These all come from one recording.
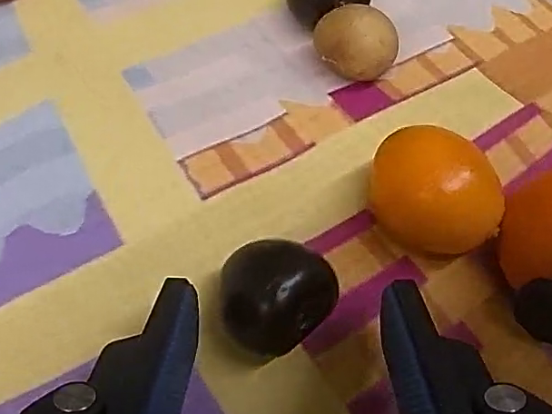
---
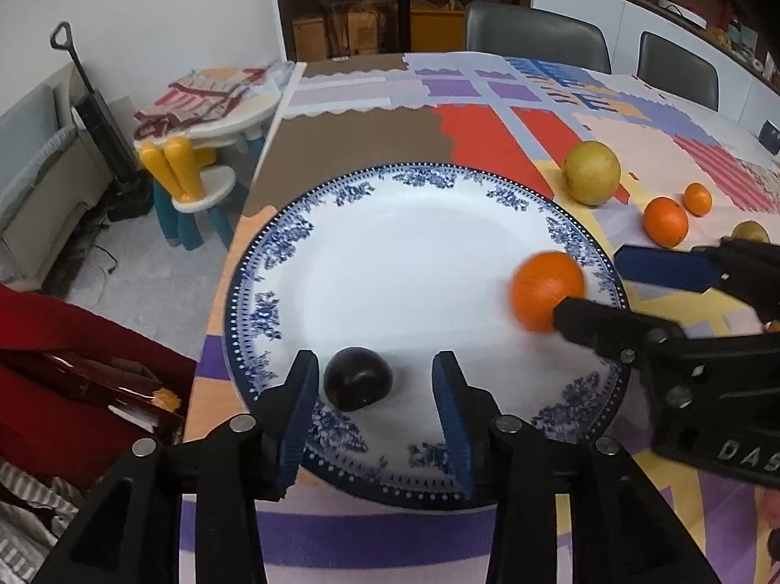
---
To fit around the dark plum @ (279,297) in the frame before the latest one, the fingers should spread 2.8 cm.
